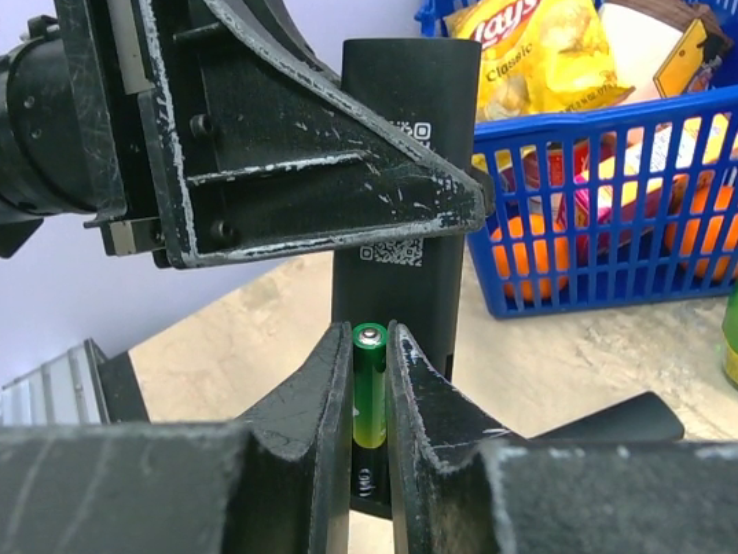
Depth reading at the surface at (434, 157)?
14.0 centimetres.
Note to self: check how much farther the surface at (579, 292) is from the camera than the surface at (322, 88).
31.1 centimetres.
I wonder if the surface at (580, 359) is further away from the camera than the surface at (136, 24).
Yes.
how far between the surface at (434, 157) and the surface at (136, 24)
8.6 centimetres.
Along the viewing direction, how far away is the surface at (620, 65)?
45.6 centimetres.
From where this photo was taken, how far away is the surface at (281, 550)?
4.4 centimetres.
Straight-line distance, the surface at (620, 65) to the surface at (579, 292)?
19.8 centimetres.
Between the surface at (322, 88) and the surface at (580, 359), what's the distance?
36.0 centimetres.
